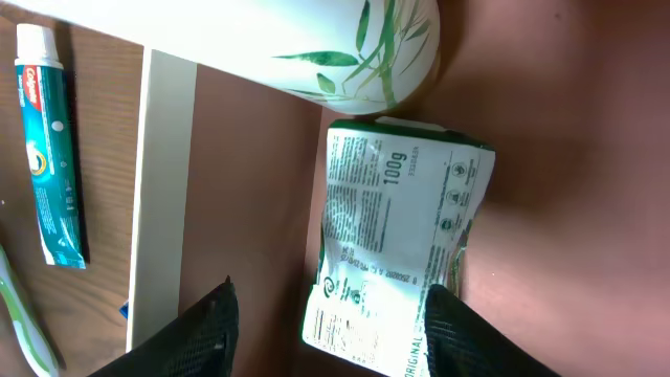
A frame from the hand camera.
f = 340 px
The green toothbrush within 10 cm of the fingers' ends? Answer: No.
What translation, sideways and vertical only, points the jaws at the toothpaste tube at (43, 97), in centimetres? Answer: 16.4 cm left, 3.8 cm up.
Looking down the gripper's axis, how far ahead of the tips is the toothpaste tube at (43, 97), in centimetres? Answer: 12.2 cm.
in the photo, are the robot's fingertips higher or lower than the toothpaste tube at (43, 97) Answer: Lower.
